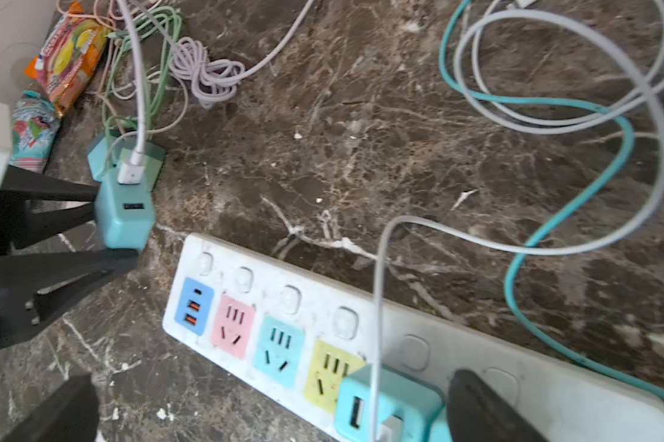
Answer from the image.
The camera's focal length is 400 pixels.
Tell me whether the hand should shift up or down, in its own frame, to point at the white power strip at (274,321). Down.
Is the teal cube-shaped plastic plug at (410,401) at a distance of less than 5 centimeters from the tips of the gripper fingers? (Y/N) N
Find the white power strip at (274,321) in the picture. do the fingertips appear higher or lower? Lower.
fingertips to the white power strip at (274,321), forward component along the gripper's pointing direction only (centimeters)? 13.7 centimeters.
